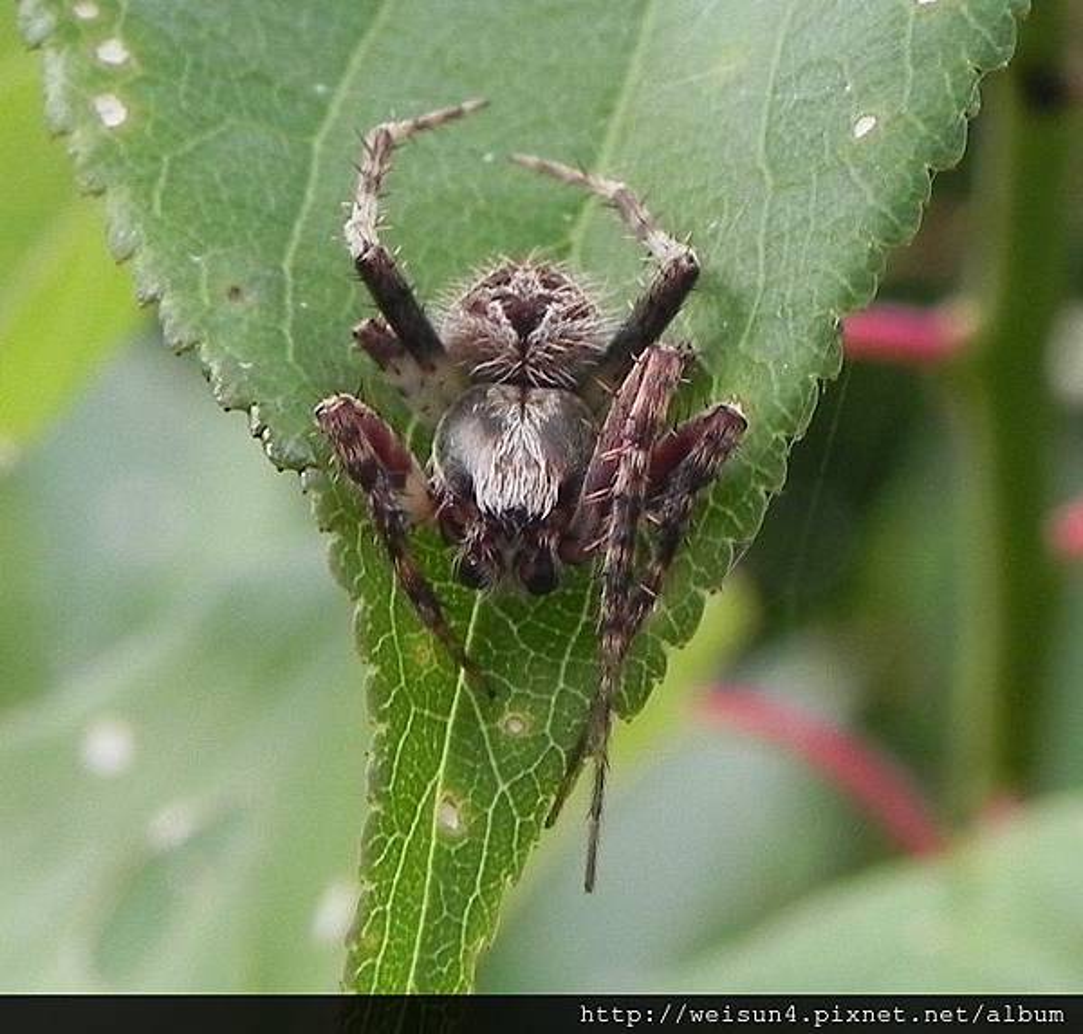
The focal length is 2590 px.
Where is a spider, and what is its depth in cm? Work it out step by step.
Position in the image: (533, 430)
Edges: (435, 116), (592, 885)
Span in pixels = √((592 − 435)² + (885 − 116)²) = 785 px
Real span ≈ 1.9 cm
Depth = focal length × real span ÷ span in pixels = 2590 × 1.9 ÷ 785 = 6.3 cm
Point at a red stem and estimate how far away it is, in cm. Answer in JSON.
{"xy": [836, 764], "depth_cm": 8.7}
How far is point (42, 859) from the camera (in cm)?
8.2
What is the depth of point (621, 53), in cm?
5.9
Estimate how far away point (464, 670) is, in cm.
5.5
